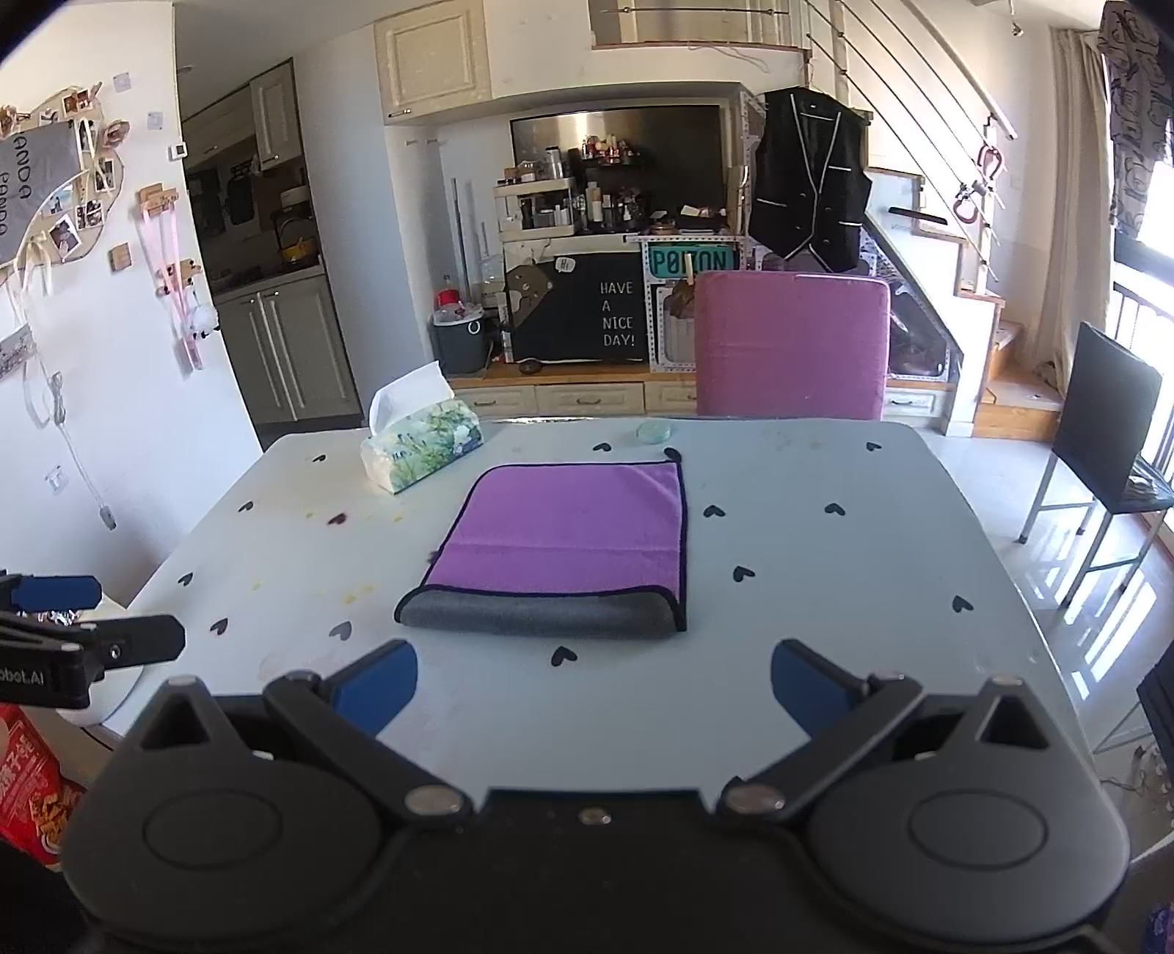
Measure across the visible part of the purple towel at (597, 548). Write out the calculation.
Actual size ≈ 29.6 cm
Endpoints: (440, 548), (684, 548)
Apparent size = 684 - 440 = 244 px
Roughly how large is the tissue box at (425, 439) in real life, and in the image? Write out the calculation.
Actual size ≈ 19.1 cm
Endpoints: (366, 473), (473, 413)
Apparent size = √((473 - 366)² + (473 - 413)²) = 123 px
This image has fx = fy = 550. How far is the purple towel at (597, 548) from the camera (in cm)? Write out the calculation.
Depth = focal length × actual size / apparent size = 550 × 29.6 / 244 = 66.7 cm
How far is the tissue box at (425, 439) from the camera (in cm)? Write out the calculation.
Depth = focal length × actual size / apparent size = 550 × 19.1 / 123 = 85.4 cm
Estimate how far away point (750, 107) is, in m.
1.560
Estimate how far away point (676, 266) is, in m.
2.010
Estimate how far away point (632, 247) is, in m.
2.041
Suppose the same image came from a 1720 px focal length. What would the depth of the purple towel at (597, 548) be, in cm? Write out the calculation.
Depth = focal length × actual size / apparent size = 1720 × 29.6 / 244 = 208.7 cm
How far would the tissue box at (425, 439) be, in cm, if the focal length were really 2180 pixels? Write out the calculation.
Depth = focal length × actual size / apparent size = 2180 × 19.1 / 123 = 338.5 cm
